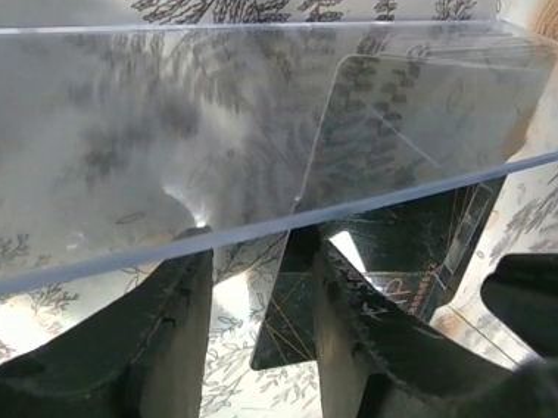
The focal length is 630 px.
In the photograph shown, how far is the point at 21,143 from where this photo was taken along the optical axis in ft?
0.374

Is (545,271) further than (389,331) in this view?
Yes

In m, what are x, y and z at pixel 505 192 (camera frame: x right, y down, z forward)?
(0.087, -0.007, 0.244)

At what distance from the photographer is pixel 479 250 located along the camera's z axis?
25.7 centimetres

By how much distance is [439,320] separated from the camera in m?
0.272

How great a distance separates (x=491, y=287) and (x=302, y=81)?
6.7 cm

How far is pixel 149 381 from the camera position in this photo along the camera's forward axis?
0.231 feet

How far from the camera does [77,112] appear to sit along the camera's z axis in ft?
0.384

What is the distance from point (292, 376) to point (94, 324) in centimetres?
14.1

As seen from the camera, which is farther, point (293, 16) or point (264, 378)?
point (264, 378)

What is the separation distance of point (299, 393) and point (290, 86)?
133mm

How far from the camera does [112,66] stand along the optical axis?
117 mm

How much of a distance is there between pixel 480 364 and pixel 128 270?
0.092 meters

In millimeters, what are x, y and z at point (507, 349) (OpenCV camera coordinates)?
(123, 75, 347)

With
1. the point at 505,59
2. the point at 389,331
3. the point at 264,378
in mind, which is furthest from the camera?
the point at 264,378

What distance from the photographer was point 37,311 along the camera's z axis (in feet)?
0.452

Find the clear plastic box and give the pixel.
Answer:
(9,142)

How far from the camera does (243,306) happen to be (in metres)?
0.183
